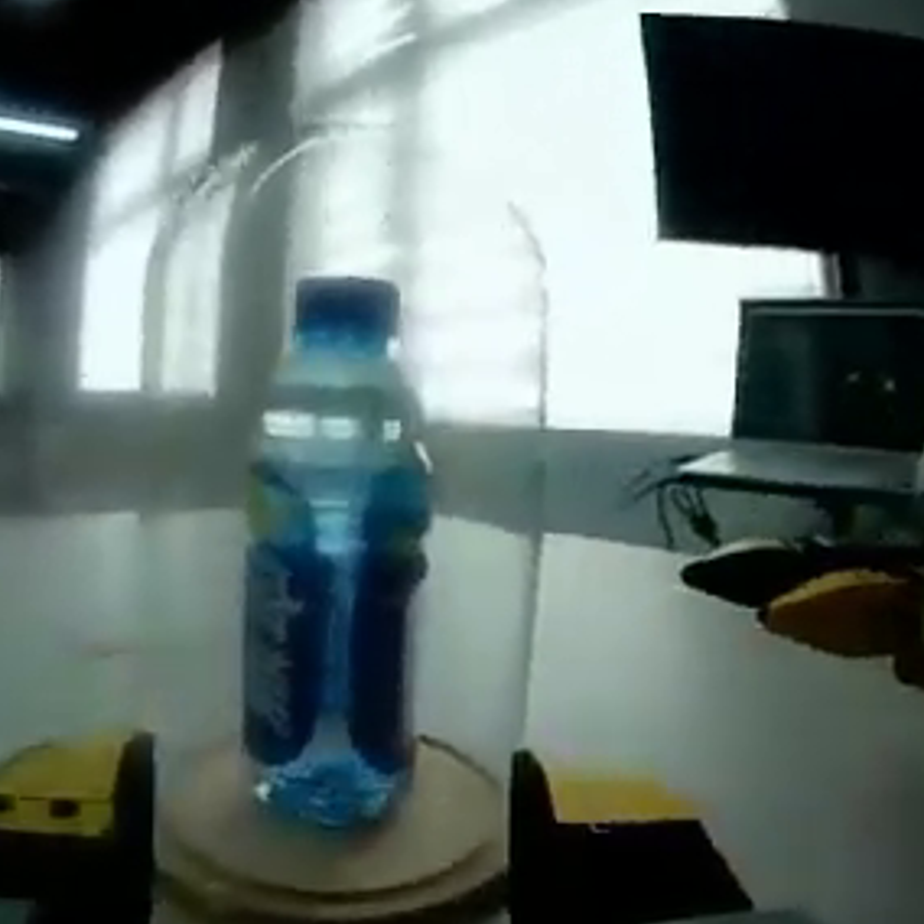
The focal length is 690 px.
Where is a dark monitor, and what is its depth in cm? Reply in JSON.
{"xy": [844, 141], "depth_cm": 74.2}
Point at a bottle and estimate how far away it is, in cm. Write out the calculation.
Location: (336, 479)
Edges: (248, 549), (420, 556)
Apparent size = sqrt((420 - 248)^2 + (556 - 549)^2) = 172 px
Real size ≈ 6.2 cm
Distance from the camera = focal length * real size / apparent size = 690 * 6.2 / 172 = 24.9 cm
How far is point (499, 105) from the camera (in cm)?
171.0
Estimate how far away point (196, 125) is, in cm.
319.7
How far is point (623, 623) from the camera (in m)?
0.576
